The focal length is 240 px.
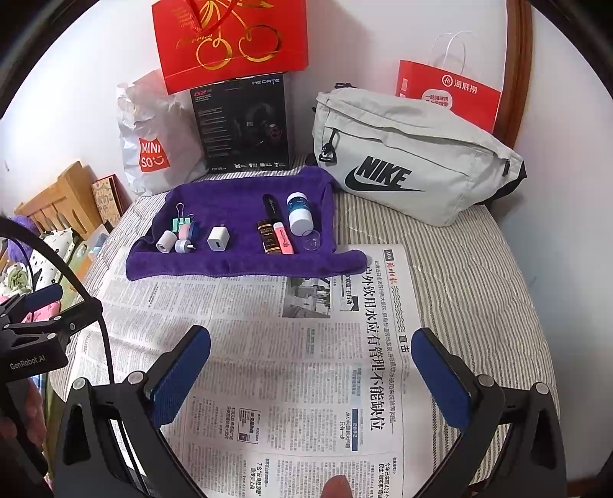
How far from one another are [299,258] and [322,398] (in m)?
0.172

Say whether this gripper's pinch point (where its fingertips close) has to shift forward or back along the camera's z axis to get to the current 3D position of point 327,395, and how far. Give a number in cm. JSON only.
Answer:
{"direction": "forward", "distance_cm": 9.1}

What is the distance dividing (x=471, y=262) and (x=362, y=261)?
204 mm

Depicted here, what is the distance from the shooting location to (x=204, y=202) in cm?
44.6

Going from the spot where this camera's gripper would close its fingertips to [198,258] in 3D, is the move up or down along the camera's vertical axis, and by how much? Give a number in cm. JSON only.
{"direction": "up", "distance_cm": 3.9}

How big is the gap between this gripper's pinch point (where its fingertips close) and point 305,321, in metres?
0.159

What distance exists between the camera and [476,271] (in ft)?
1.057

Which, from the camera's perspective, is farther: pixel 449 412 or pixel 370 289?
pixel 370 289

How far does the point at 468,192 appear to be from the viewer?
316 mm

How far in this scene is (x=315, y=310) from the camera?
29.3cm

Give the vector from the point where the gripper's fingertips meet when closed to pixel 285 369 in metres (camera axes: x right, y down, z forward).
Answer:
(-0.030, 0.083, 0.111)

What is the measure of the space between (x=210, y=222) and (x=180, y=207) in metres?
0.102

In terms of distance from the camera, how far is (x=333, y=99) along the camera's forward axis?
34.8 centimetres

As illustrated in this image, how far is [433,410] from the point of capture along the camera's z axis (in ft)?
0.654

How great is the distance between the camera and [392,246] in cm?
34.7

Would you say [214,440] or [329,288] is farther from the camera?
[329,288]

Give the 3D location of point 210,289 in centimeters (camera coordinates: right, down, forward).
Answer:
(-14.5, 4.1, 31.7)

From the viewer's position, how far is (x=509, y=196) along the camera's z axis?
45.7 centimetres

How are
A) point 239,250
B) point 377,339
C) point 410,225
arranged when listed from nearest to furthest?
point 377,339 → point 239,250 → point 410,225

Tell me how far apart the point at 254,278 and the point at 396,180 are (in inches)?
10.93

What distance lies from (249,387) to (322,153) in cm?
39.5

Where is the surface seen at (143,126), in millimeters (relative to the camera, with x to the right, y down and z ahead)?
(-337, -270, 325)

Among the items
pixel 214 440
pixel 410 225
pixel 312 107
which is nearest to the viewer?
pixel 214 440

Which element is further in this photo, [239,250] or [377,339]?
[239,250]

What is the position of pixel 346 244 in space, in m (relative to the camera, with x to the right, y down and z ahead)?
(0.054, -0.025, 0.364)

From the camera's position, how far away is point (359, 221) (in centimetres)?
39.9

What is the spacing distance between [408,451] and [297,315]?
8.44 inches
